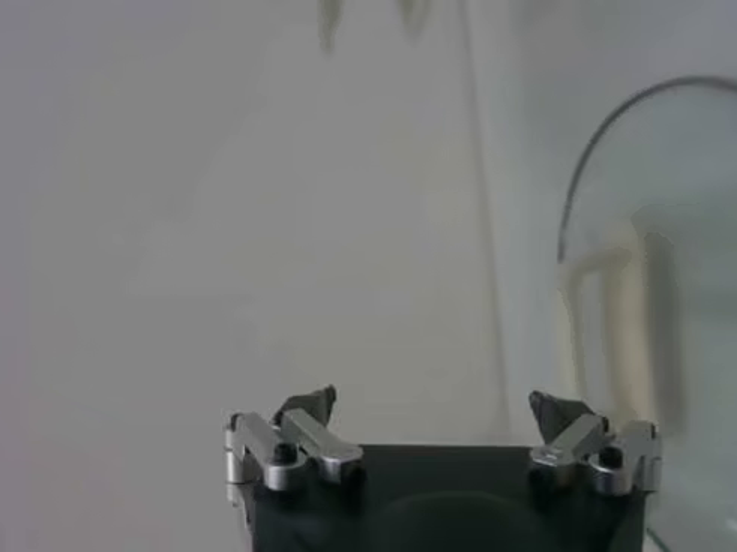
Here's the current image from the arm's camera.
distance from camera to pixel 347,47?
A) 25 in B) 12 in C) 2 in D) 5 in
-> A
What's the z-distance of pixel 198,168 from the camera?
A) 111 in B) 12 in C) 53 in D) 25 in
-> D
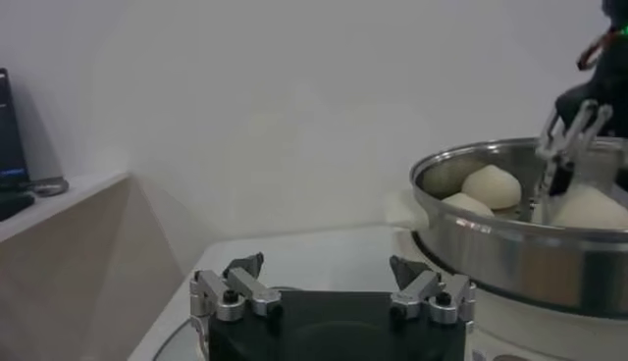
distance from camera to pixel 143,202?
A) 15 in B) 31 in C) 62 in D) 8 in
-> B
What's the z-distance of pixel 28,320 from the camera?
A) 36 in B) 63 in
-> A
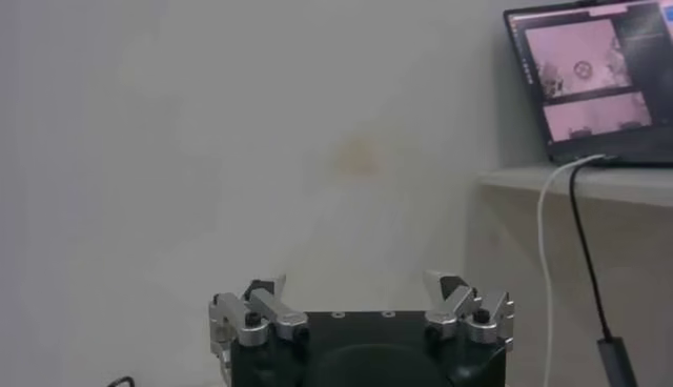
distance from camera to pixel 80,115?
A) 13 in B) 20 in
-> B
What's the z-distance of pixel 108,48 from the camera?
A) 20 in B) 33 in
-> A
